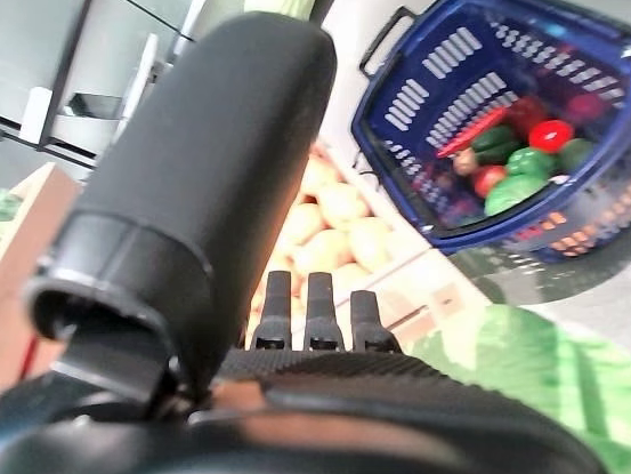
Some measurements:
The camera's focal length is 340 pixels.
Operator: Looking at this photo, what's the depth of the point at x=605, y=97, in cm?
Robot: About 46.9 cm.
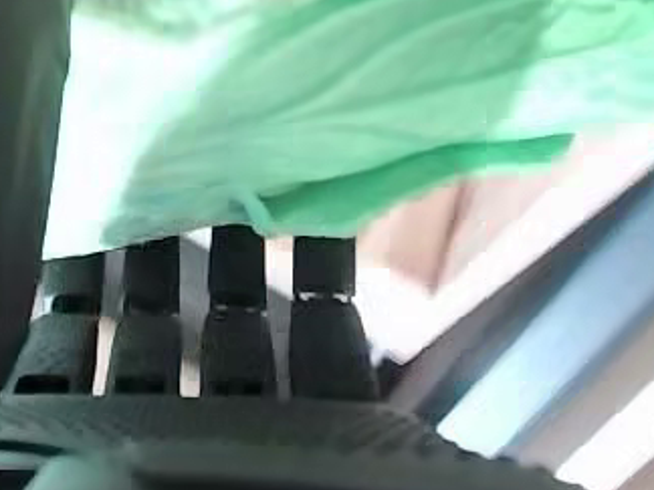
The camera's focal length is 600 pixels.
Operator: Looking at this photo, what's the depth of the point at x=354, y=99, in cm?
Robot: About 11.6 cm.
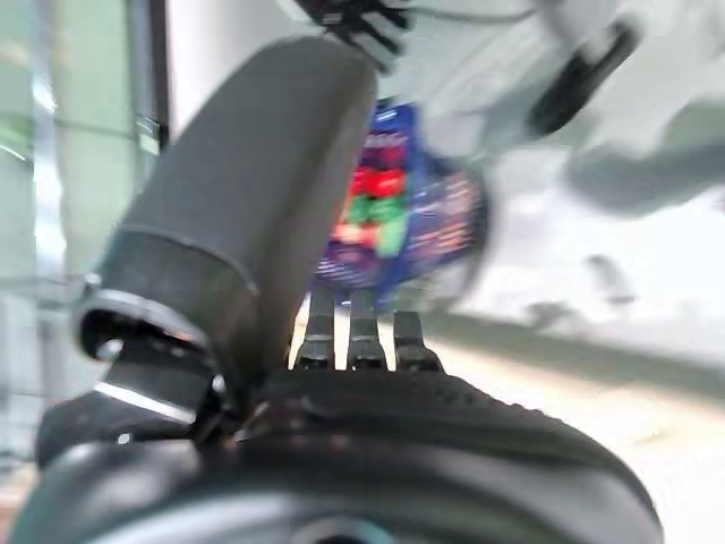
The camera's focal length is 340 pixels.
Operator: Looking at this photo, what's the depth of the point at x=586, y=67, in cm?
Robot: About 55.9 cm.
